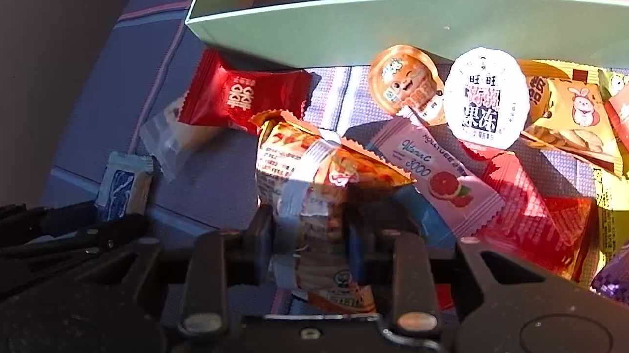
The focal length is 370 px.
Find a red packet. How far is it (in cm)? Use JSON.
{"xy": [224, 97], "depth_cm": 21.0}
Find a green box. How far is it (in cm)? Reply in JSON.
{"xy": [532, 26], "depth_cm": 15.1}
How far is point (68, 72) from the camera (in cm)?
75.9
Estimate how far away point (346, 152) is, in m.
0.130
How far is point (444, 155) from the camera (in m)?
0.172
